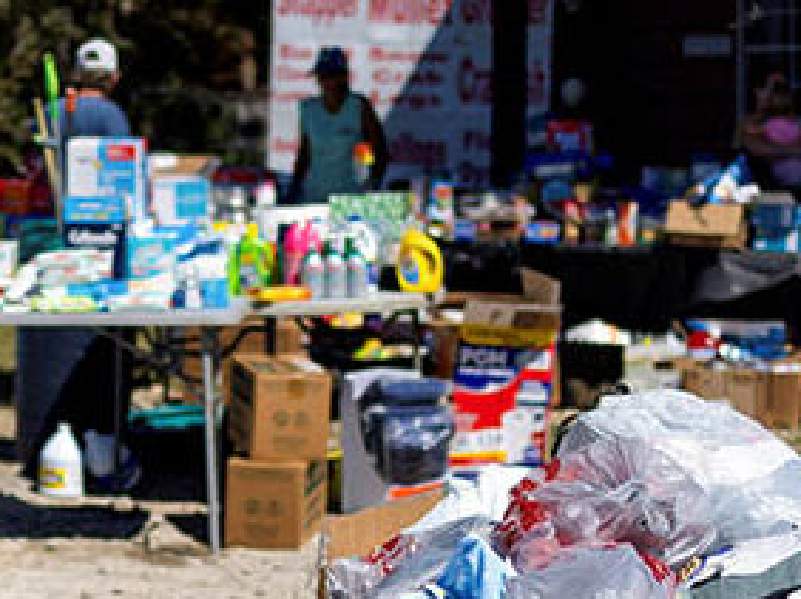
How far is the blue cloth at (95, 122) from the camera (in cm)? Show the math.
Endpoints: (59, 125), (130, 125)
Actual span ≈ 31.5 cm
Span in pixels = 130 − 59 = 71 px
Focal length ≈ 2020 px
Depth = focal length × actual span / span in pixels = 2020 × 31.5 / 71 = 896.2 cm
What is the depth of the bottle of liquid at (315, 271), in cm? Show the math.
Endpoints: (313, 244), (313, 299)
Actual span ≈ 22.4 cm
Span in pixels = 299 − 244 = 55 px
Depth = focal length × actual span / span in pixels = 2020 × 22.4 / 55 = 822.7 cm
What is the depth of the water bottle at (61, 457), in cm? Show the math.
Endpoints: (63, 422), (63, 500)
Actual span ≈ 32.9 cm
Span in pixels = 500 − 422 = 78 px
Depth = focal length × actual span / span in pixels = 2020 × 32.9 / 78 = 852.0 cm
